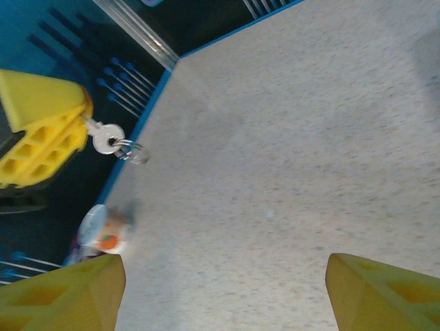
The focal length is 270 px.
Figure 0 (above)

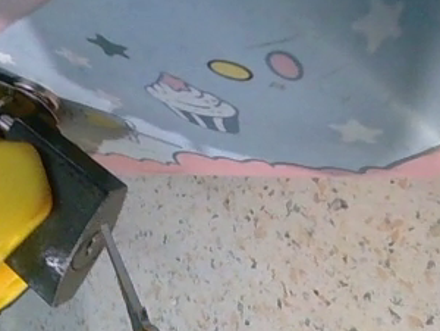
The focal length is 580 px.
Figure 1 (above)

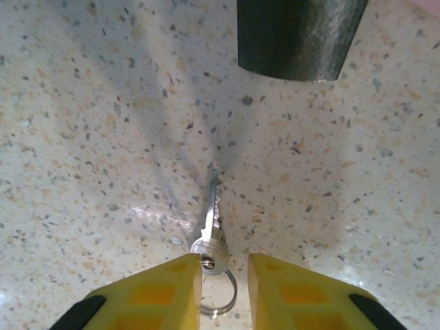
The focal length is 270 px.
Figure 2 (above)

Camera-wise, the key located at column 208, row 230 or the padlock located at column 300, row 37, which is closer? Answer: Going with the padlock.
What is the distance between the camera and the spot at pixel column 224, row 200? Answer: The camera is 104 mm from the spot at pixel column 224, row 200.
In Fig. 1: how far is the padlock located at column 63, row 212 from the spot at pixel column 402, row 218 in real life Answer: Straight line: 89 mm.
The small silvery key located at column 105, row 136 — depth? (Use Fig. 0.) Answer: Its depth is about 145 mm.
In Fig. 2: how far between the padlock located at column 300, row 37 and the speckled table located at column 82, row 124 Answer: Just about 88 mm.
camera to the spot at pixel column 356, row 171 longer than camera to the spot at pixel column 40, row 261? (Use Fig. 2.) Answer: no
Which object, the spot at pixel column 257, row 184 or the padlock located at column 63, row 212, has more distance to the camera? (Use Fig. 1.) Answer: The spot at pixel column 257, row 184 lies farther out.
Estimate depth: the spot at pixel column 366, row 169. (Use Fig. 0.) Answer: Roughly 268 mm.
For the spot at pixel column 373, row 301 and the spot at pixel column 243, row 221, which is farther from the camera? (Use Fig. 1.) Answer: The spot at pixel column 243, row 221.
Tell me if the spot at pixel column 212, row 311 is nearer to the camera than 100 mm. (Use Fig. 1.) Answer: no
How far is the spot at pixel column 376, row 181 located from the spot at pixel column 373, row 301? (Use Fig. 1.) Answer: Looks like 33 mm.
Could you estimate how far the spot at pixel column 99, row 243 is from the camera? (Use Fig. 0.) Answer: It's about 451 mm away.
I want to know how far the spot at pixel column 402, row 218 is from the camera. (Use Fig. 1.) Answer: About 155 mm.
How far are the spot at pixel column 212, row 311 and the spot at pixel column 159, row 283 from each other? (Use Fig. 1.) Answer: It's about 40 mm.
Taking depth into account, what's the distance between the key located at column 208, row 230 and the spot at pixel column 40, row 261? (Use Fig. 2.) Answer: That's roughly 87 mm.
